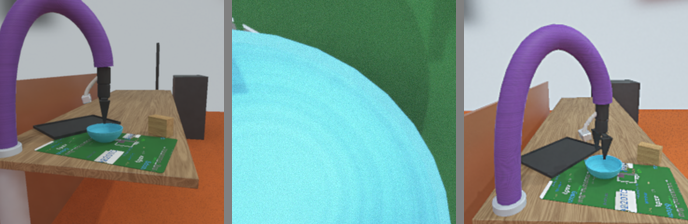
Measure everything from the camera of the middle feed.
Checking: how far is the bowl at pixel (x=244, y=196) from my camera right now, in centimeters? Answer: 13 centimeters
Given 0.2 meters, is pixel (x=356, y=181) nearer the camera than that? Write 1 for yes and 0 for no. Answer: 1
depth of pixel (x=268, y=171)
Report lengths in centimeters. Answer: 13 centimeters
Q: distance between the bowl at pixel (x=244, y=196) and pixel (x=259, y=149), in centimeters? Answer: 2 centimeters
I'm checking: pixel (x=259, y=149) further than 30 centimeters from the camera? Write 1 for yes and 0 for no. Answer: 0
